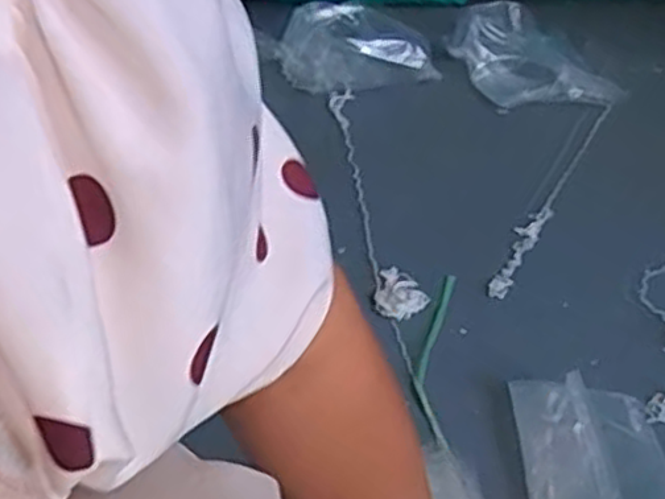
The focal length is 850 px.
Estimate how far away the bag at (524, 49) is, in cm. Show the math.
Opposite edges: (479, 3), (609, 107)
Actual size ≈ 22.9 cm
Size in pixels = sqrt((609 - 479)^2 + (107 - 3)^2) = 166 px
Distance = focal length * actual size / size in pixels = 850 * 22.9 / 166 = 117.3 cm
